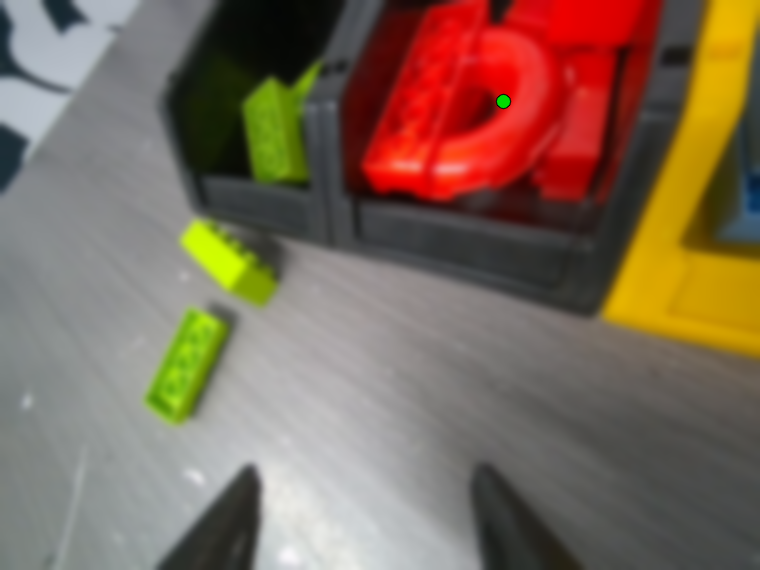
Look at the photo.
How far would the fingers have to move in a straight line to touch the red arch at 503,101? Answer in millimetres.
161 millimetres
